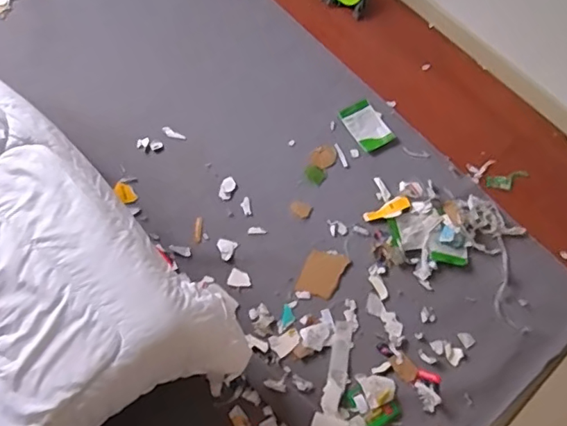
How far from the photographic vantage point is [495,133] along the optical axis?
68.89 inches

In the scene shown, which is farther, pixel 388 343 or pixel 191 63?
pixel 191 63

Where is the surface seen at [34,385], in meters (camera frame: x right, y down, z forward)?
(-0.497, 0.343, 1.050)

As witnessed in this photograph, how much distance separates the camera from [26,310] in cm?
110.1

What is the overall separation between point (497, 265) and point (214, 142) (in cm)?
93.0

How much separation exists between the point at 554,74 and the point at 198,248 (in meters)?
1.26

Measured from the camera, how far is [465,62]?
6.121 ft

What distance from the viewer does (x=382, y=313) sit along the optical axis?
1.51m

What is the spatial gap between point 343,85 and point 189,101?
50.4 cm

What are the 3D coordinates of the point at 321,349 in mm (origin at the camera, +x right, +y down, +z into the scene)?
(104, 373, 1467)

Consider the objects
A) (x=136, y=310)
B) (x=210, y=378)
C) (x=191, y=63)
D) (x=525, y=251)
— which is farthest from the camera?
(x=191, y=63)

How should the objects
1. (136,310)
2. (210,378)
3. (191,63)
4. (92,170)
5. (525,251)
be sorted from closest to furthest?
(136,310) < (92,170) < (210,378) < (525,251) < (191,63)

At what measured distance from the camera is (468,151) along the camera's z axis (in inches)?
68.01

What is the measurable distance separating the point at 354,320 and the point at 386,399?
220mm

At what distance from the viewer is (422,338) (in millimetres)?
1501

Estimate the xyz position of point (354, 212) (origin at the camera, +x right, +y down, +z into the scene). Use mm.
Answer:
(213, -2, 1621)

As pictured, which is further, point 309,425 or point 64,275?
point 309,425

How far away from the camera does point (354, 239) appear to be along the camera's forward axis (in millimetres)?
1592

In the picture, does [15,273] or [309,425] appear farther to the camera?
[309,425]

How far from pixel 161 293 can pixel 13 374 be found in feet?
1.08

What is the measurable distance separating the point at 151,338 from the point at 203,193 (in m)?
0.62

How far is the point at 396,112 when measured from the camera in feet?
5.74

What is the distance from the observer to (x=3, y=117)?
1262 mm
